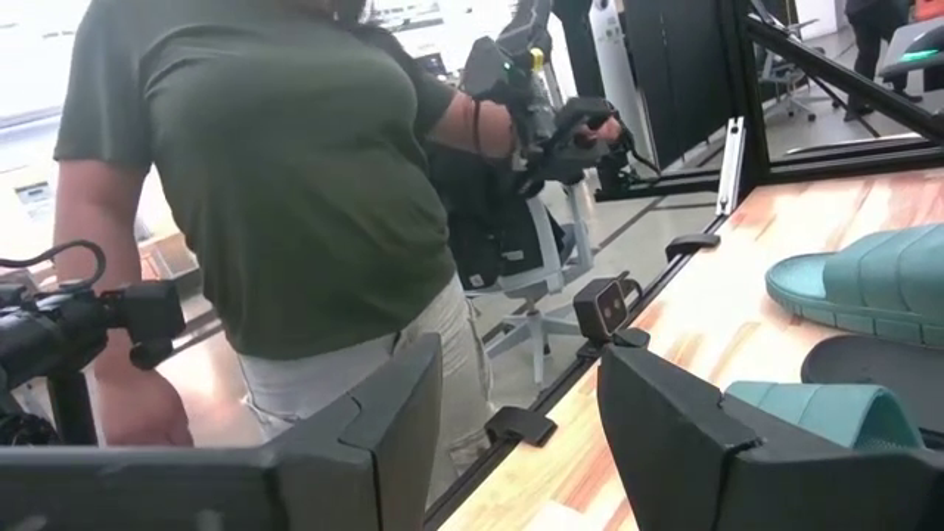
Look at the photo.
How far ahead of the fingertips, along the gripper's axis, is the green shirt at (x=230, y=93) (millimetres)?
Something like 367 millimetres.
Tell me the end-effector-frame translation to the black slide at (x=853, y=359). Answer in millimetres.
In the gripper's own frame, the offset from the fingertips to the black slide at (x=853, y=359) is 262 millimetres to the right, 123 millimetres down and 197 millimetres forward.
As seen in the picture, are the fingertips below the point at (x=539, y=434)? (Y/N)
N.
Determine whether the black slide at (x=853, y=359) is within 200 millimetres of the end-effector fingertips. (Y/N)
N
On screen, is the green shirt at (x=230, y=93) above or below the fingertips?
In the picture, the green shirt at (x=230, y=93) is above the fingertips.
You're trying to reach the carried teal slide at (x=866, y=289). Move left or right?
That's right.
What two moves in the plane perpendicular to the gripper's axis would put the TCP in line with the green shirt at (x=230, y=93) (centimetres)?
To center the green shirt at (x=230, y=93) on the tool axis, the gripper moves 23.3 centimetres to the left and 5.3 centimetres up.
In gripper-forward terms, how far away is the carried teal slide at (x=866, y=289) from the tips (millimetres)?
The carried teal slide at (x=866, y=289) is 221 millimetres ahead.
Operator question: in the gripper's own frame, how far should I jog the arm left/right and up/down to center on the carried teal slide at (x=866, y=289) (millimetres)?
The in-plane displacement from the gripper axis to the carried teal slide at (x=866, y=289) amounts to 276 millimetres to the right and 80 millimetres down.
